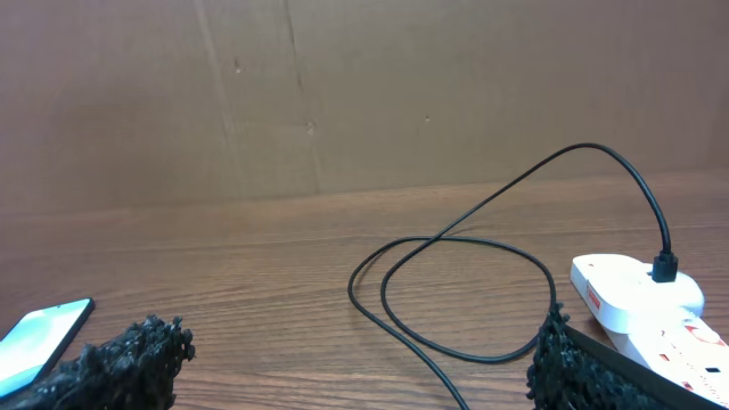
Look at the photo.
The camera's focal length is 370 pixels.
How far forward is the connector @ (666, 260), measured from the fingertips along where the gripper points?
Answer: Something like 15.5 cm.
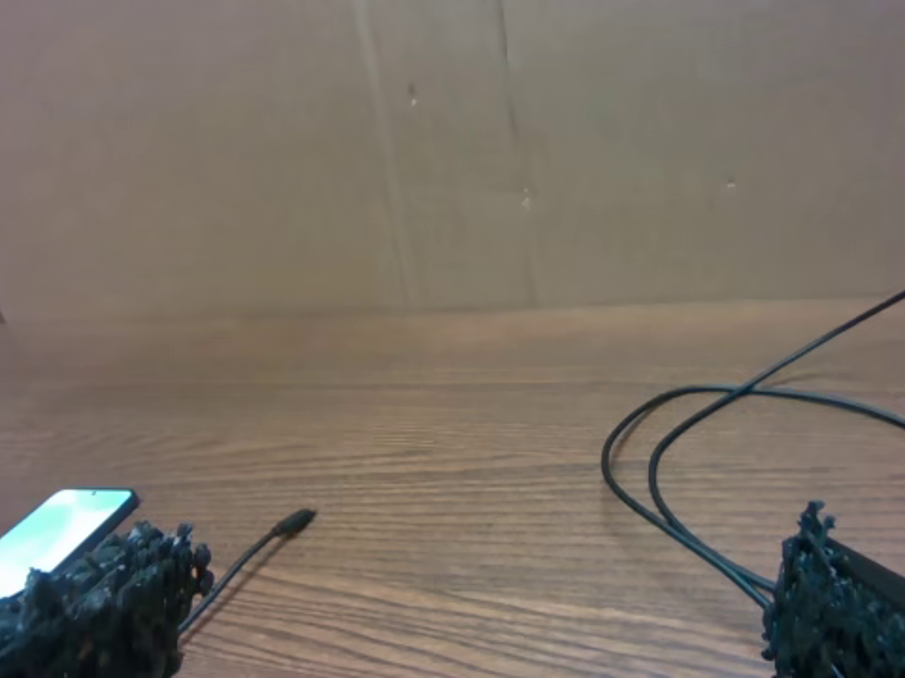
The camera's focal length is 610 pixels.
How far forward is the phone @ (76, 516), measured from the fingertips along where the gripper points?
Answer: Something like 26.0 cm.
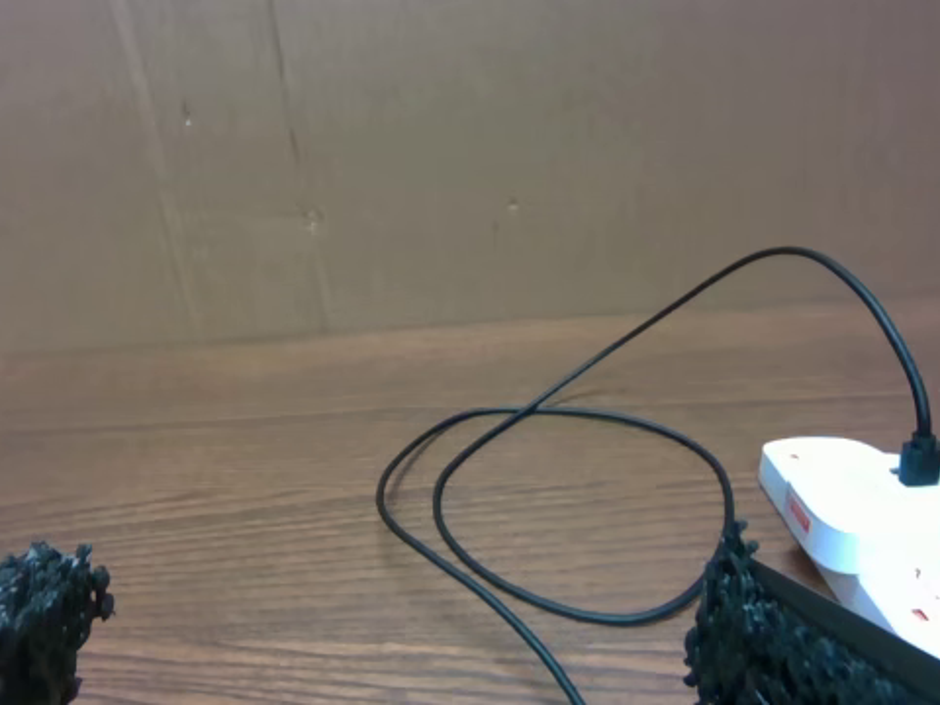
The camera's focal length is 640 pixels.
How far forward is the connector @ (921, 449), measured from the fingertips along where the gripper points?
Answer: Something like 15.4 cm.
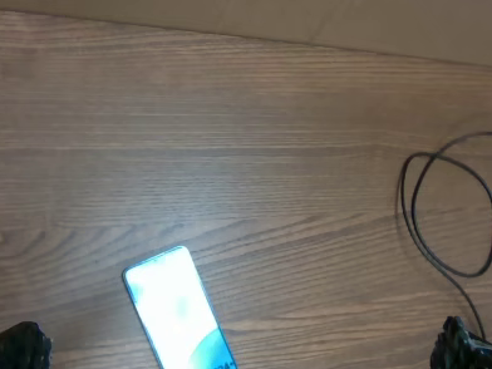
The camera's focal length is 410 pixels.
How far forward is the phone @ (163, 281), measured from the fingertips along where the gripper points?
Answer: Something like 29.4 cm.
